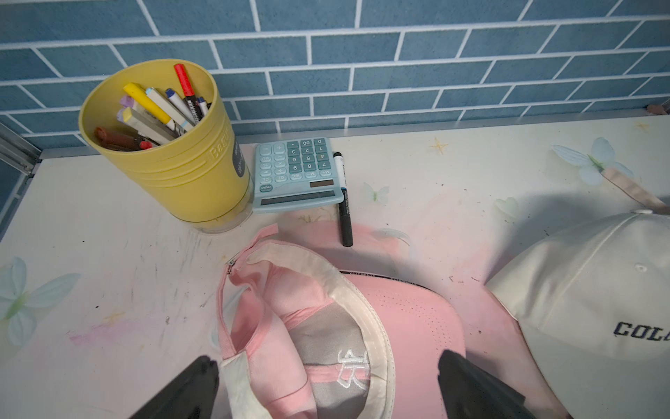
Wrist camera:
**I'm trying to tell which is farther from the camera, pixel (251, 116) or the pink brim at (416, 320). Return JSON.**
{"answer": "pixel (251, 116)"}

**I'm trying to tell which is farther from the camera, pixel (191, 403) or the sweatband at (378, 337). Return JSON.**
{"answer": "sweatband at (378, 337)"}

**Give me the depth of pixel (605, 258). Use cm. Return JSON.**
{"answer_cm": 22.0}

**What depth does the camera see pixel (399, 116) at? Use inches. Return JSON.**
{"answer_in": 16.7}

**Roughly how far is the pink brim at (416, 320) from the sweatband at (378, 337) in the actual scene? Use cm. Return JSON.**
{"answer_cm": 4.8}

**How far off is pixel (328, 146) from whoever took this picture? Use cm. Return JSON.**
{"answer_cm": 37.3}

